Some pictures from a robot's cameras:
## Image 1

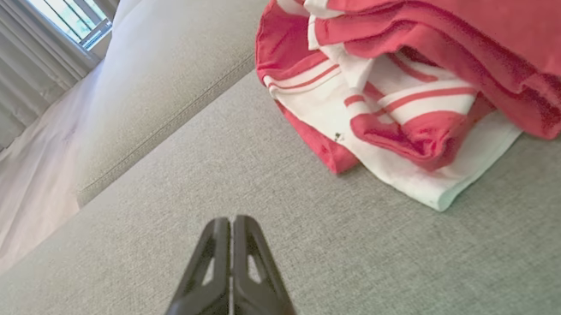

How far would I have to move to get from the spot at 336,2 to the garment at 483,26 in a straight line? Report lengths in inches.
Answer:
2.8 inches
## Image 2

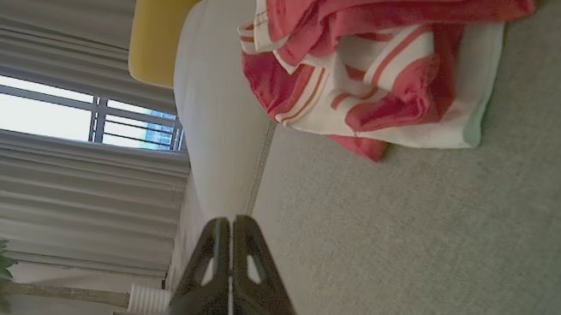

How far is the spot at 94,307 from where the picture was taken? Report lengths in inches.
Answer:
129.8 inches
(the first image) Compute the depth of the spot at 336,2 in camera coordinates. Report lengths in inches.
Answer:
8.4 inches
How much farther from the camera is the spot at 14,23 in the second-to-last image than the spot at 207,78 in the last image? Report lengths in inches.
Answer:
85.5 inches
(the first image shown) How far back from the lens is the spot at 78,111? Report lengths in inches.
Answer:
104.5 inches
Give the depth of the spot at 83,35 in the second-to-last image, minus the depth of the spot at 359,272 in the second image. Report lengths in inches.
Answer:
129.8 inches
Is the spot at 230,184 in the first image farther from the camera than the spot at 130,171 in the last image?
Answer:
no
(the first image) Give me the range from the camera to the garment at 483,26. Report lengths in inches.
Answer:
6.6 inches
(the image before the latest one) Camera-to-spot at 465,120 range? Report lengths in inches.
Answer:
6.7 inches
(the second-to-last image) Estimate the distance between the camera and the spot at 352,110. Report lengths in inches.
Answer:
7.5 inches
